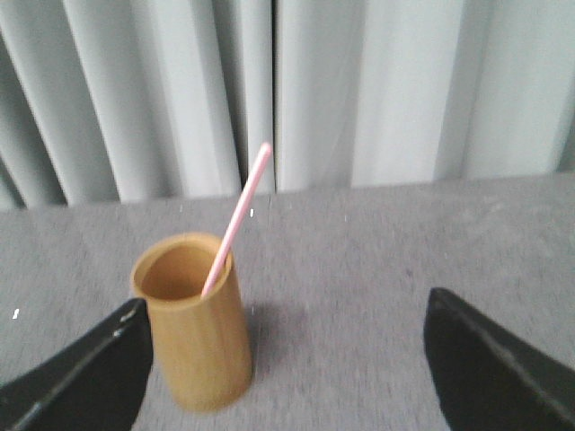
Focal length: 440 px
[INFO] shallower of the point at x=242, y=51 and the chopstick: The chopstick.
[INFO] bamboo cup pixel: x=190, y=324
